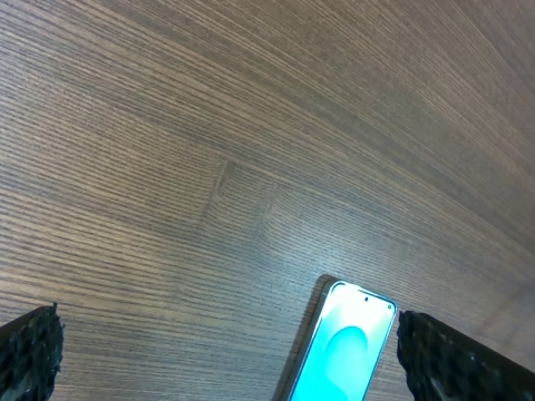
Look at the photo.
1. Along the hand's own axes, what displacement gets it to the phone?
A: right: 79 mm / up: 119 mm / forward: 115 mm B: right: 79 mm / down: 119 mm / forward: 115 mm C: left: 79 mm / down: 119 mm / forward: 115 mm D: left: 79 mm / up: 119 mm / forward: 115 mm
B
